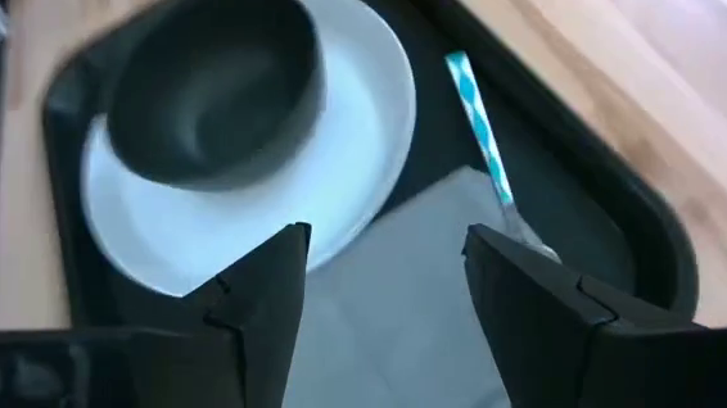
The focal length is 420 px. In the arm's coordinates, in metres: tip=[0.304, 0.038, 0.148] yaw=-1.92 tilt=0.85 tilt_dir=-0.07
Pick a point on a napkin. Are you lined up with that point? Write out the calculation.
Napkin: at (421, 268)
Where the gripper would land, going straight down: (451, 314)
Offset right in the image ≈ -0.015 m
Offset up in the image ≈ 0.027 m
Image right, in the arm's axes = (cos(yaw), sin(yaw)) = (cos(-1.92), sin(-1.92)) = (-0.342, -0.940)
Image up, in the arm's axes = (-sin(yaw), cos(yaw)) = (0.940, -0.342)
Move = offset right × image right + offset up × image up = -0.015 × (-0.342, -0.940) + 0.027 × (0.940, -0.342) = (0.031, 0.005) m
Goal = tip + move = (0.304, 0.038) + (0.031, 0.005) = (0.335, 0.043) m
Distance to move = √(0.031² + 0.005²) = 0.031 m
Lined up (within 0.02 m)? 0.031 ≥ 0.02, so no
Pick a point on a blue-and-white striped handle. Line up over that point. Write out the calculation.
Blue-and-white striped handle: at (479, 139)
Where the gripper would land, going straight down: (451, 314)
Offset right in the image ≈ 0.029 m
Offset up in the image ≈ 0.107 m
Image right, in the arm's axes = (cos(yaw), sin(yaw)) = (cos(-1.92), sin(-1.92)) = (-0.342, -0.940)
Image up, in the arm's axes = (-sin(yaw), cos(yaw)) = (0.940, -0.342)
Move = offset right × image right + offset up × image up = 0.029 × (-0.342, -0.940) + 0.107 × (0.940, -0.342) = (0.091, -0.064) m
Goal = tip + move = (0.304, 0.038) + (0.091, -0.064) = (0.395, -0.026) m
Distance to move = √(0.091² + (-0.064)²) = 0.111 m
Lined up before moving (within 0.02 m)? 0.111 ≥ 0.02, so no
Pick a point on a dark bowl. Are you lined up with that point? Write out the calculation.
Dark bowl: at (217, 89)
Where the gripper would land, going straight down: (451, 314)
Offset right in the image ≈ -0.154 m
Offset up in the image ≈ 0.164 m
Image right, in the arm's axes = (cos(yaw), sin(yaw)) = (cos(-1.92), sin(-1.92)) = (-0.342, -0.940)
Image up, in the arm's axes = (-sin(yaw), cos(yaw)) = (0.940, -0.342)
Move = offset right × image right + offset up × image up = -0.154 × (-0.342, -0.940) + 0.164 × (0.940, -0.342) = (0.207, 0.089) m
Goal = tip + move = (0.304, 0.038) + (0.207, 0.089) = (0.511, 0.127) m
Distance to move = √(0.207² + 0.089²) = 0.225 m
Lined up (within 0.02 m)? 0.225 ≥ 0.02, so no
